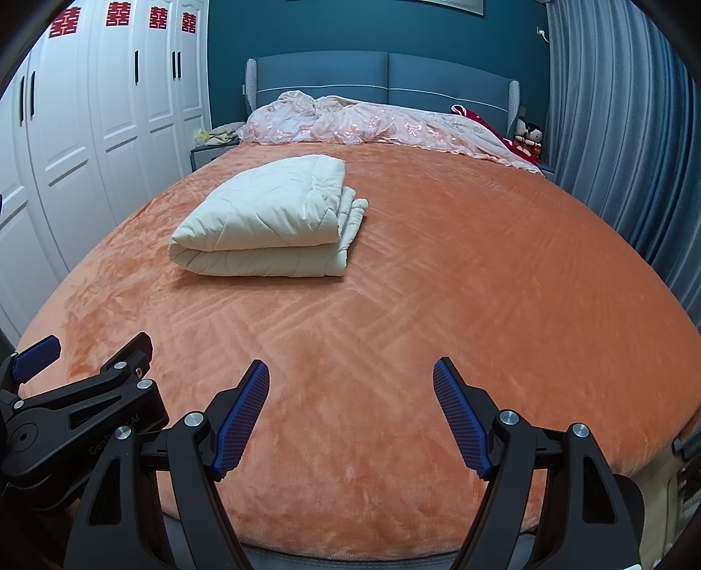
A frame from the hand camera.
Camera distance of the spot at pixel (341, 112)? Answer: 1261 millimeters.
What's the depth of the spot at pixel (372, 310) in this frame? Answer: 328 millimeters.
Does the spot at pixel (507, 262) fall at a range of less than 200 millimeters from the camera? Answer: No.
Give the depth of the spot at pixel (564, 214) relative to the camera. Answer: 697 millimeters.
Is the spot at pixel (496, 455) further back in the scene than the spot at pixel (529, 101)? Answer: No.
